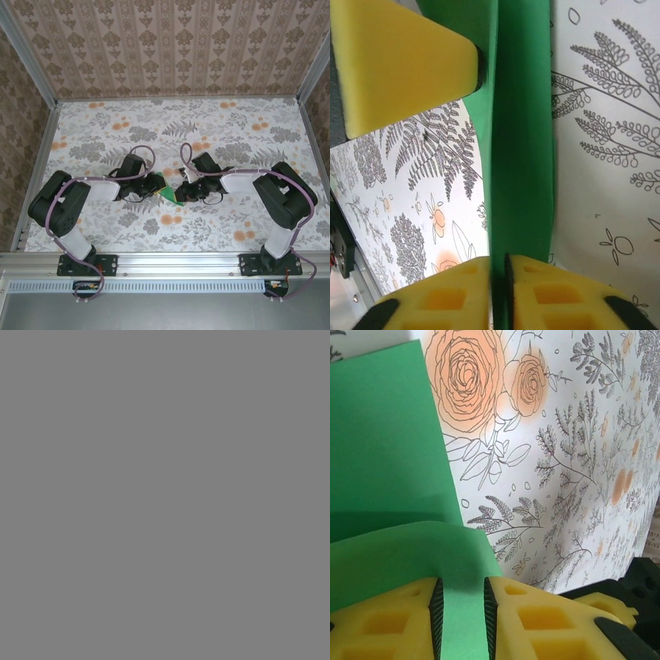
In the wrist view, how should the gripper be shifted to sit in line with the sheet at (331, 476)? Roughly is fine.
Needs 3 cm to the left and 4 cm up to point at the sheet at (331, 476).

